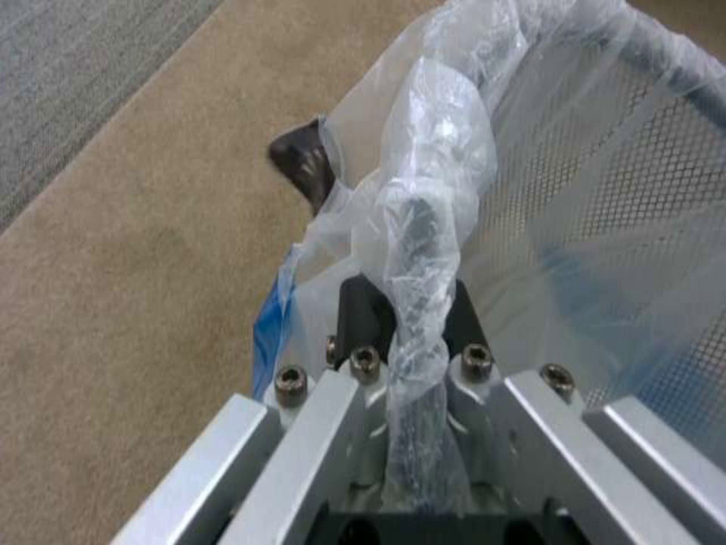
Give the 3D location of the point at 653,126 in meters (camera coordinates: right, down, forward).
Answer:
(0.130, -0.051, 0.170)

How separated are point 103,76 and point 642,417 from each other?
74.0 centimetres

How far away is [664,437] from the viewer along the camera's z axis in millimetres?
73

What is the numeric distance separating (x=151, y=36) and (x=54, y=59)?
0.145 meters

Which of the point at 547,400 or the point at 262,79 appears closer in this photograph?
the point at 547,400

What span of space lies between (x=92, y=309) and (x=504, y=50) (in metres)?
0.465

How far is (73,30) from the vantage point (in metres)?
0.621

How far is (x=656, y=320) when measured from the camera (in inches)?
8.03

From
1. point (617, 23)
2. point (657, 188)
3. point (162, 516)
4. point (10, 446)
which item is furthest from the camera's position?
point (10, 446)

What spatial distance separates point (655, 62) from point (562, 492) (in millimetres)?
152

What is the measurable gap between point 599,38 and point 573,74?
1.3 centimetres

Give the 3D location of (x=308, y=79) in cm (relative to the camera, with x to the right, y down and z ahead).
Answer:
(-9.8, -24.4, 61.7)

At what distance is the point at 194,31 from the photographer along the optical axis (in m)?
0.649

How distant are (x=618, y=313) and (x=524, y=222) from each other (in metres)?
0.069

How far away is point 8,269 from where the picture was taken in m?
0.422

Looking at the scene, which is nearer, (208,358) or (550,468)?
(550,468)

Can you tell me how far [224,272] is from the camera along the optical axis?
1.470ft

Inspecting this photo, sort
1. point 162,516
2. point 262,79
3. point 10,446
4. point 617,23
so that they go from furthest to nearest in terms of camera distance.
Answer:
1. point 262,79
2. point 10,446
3. point 617,23
4. point 162,516

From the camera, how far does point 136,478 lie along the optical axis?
1.133 feet

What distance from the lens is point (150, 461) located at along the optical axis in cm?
35.3

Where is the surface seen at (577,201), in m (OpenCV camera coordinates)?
(0.111, -0.029, 0.198)

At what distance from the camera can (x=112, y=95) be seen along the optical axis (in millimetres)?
563

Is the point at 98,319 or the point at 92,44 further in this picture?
the point at 92,44
